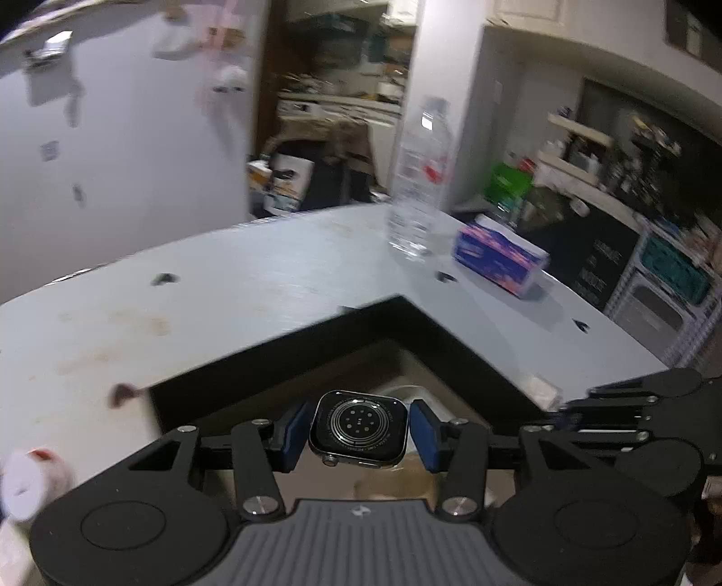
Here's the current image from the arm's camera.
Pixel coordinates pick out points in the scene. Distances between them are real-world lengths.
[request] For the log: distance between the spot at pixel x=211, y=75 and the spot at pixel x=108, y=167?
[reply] About 41 centimetres.
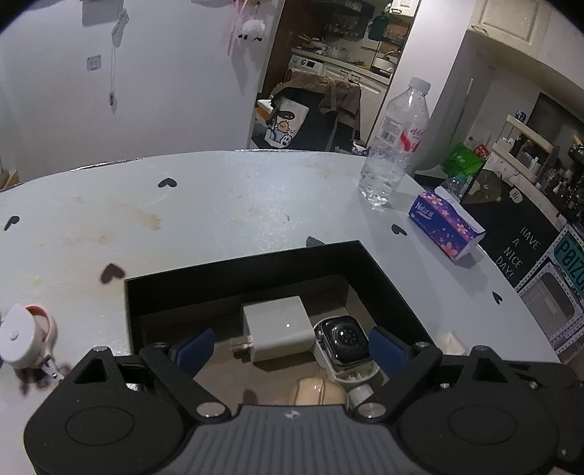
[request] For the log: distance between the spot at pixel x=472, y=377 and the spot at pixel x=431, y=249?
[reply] About 37 centimetres.
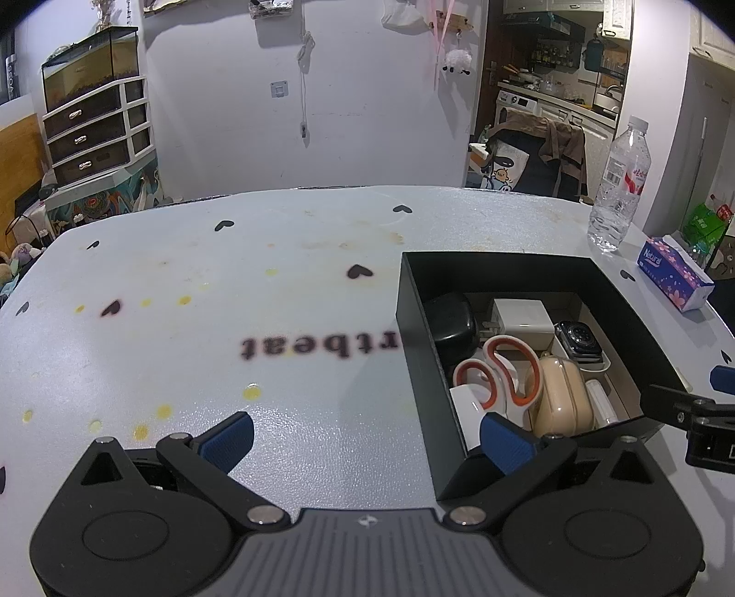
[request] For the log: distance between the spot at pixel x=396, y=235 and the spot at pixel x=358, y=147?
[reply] About 82 centimetres.
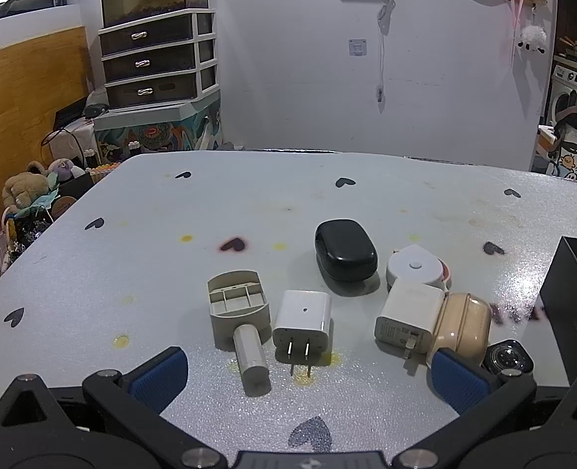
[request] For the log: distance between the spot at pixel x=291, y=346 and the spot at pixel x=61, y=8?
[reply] About 144 centimetres.
